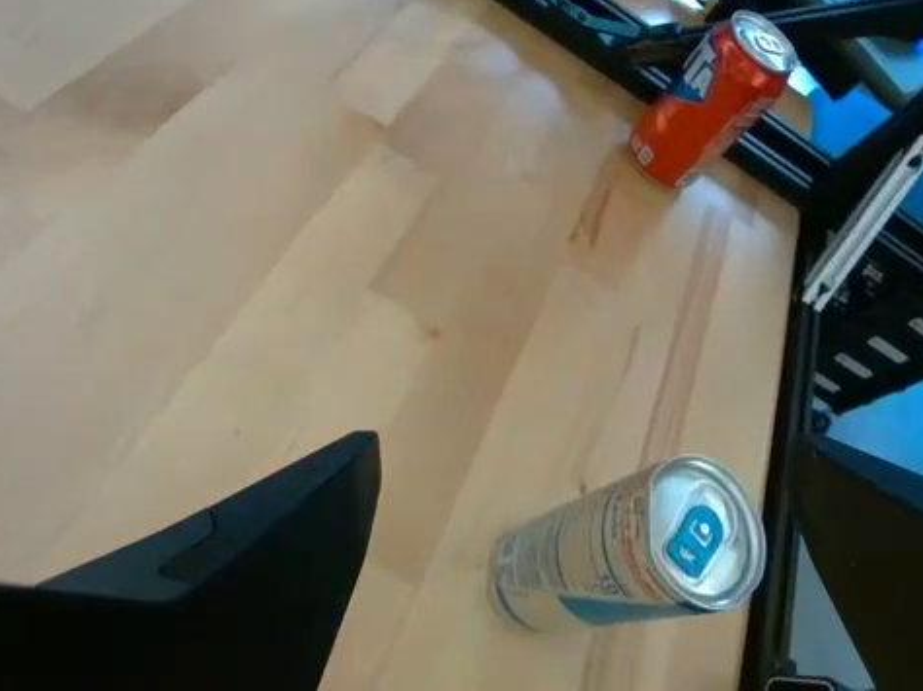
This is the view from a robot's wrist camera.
To line the gripper up with the red can @ (x=740, y=65) in its own frame, it must move 0.089 m up.
The sideways correction needed to align the end effector with the red can @ (x=740, y=65) is 0.129 m to the right.
